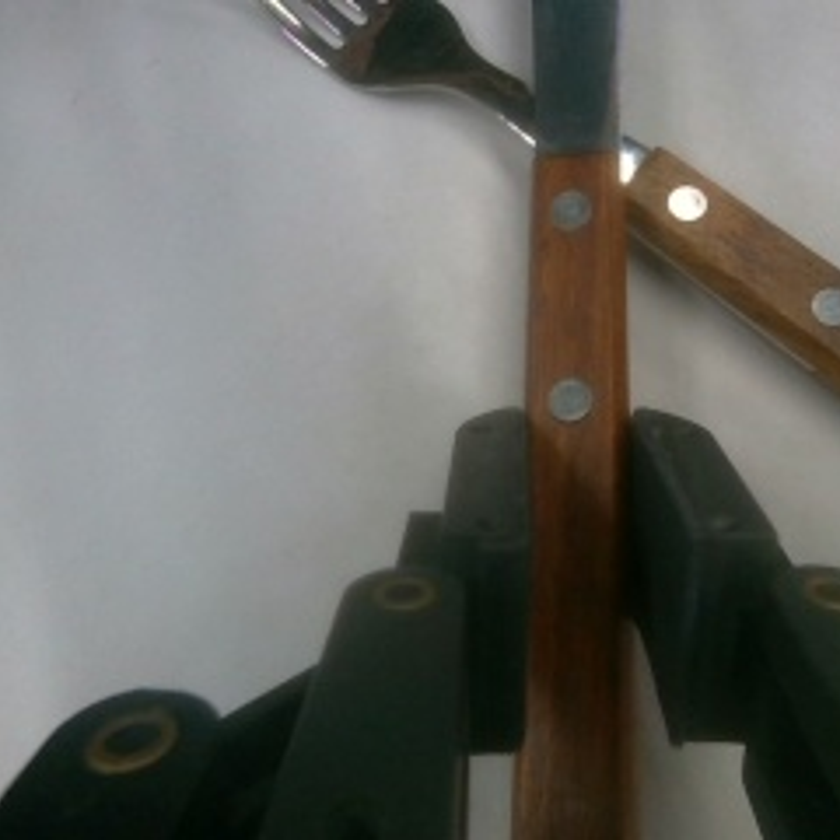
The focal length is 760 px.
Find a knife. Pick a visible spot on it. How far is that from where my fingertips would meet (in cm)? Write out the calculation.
Where the fingertips would meet: pixel (570, 464), depth: about 11.2 cm
Knife: pixel (575, 768), depth: about 8.0 cm
Forward = object depth - fingertip depth = 8.0 - 11.2 = -3.2 cm
Right of the fingertips: about -0.2 cm
Down from the fingertips: about 3.0 cm
Straight-line distance = sqrt(forward^2 + right^2 + down^2) = sqrt((-3.2)^2 + (-0.2)^2 + 3.0^2) = 4.4 cm
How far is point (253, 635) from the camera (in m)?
0.12
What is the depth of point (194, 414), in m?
0.13
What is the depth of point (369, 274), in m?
0.13
